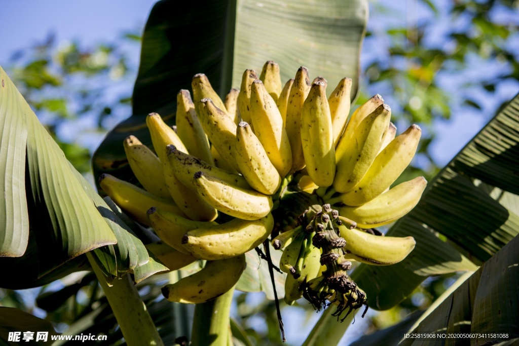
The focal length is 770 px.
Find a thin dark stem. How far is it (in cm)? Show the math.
Pixel: (273, 287)
Opposite edges: (265, 240), (284, 341)
Size in the image = sqrt((284 - 265)^2 + (341 - 240)^2) = 103 px
Real size ≈ 12.7 cm
Distance from the camera = focal length * real size / size in the image = 770 * 12.7 / 103 = 94.9 cm
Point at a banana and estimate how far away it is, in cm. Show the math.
Pixel: (318, 136)
Opposite edges: (314, 83), (322, 185)
Size in the image = sqrt((322 - 314)^2 + (185 - 83)^2) = 102 px
Real size ≈ 12.5 cm
Distance from the camera = focal length * real size / size in the image = 770 * 12.5 / 102 = 94.4 cm
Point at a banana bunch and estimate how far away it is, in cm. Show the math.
Pixel: (253, 180)
Opposite edges: (100, 183), (424, 186)
Size in the image = sqrt((424 - 100)^2 + (186 - 183)^2) = 324 px
Real size ≈ 40.3 cm
Distance from the camera = focal length * real size / size in the image = 770 * 40.3 / 324 = 95.8 cm
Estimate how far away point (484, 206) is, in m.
1.180
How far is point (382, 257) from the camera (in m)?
0.949
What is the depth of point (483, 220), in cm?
118.0
